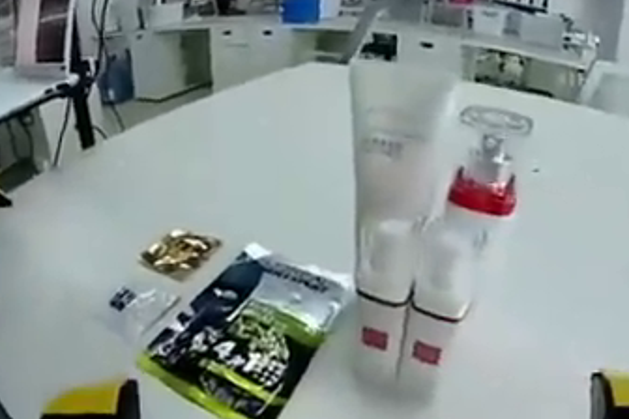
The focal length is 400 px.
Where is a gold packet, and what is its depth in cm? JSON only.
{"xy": [178, 253], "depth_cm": 35.3}
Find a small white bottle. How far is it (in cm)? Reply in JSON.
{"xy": [440, 300], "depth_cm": 18.5}
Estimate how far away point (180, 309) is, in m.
0.290
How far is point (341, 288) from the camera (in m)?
0.322
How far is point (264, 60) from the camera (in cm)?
277.0
